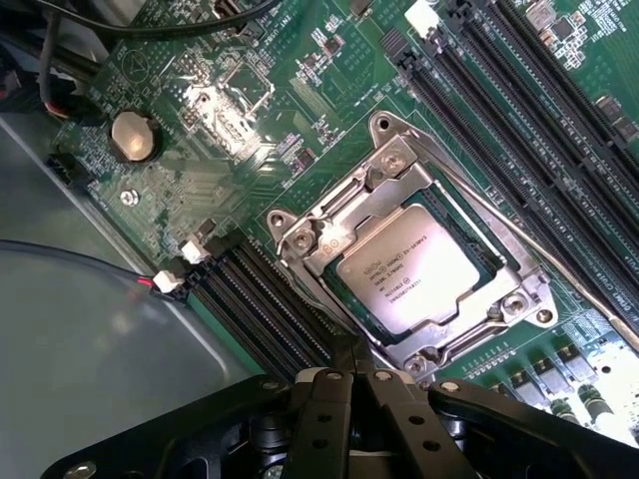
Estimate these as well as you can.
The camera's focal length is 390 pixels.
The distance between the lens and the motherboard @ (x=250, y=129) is 0.157 metres.
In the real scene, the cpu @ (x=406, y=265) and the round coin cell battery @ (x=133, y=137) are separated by 0.124 metres, point to point.
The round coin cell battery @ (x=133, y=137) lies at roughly 0.164 metres from the camera.
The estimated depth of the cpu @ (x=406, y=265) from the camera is 0.150 metres.
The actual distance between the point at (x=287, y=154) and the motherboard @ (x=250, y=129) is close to 0.018 metres.
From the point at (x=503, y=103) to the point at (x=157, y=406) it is 0.165 metres.
